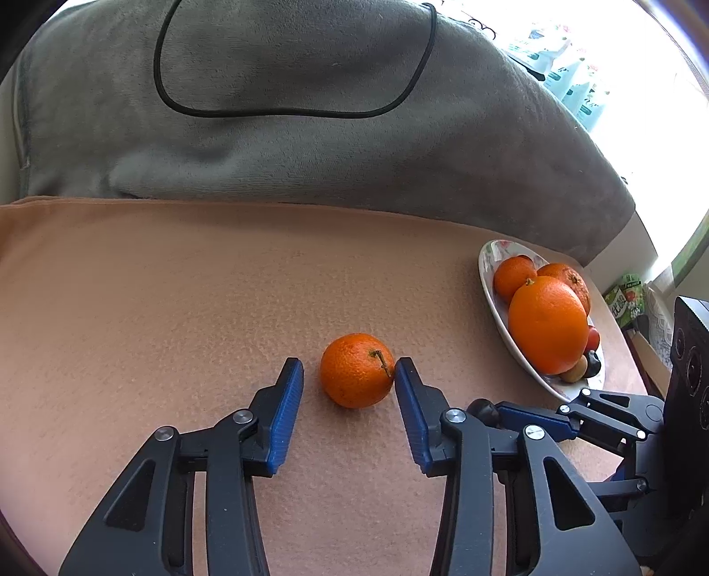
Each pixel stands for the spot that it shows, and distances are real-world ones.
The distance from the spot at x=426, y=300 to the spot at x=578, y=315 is 12 centimetres.
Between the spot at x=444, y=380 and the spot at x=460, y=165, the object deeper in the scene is the spot at x=460, y=165.
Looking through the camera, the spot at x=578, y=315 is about 14 centimetres away.
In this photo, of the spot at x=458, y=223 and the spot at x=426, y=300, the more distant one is the spot at x=458, y=223.
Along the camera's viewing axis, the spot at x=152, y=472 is 5 centimetres out.
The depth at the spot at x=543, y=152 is 18 centimetres.
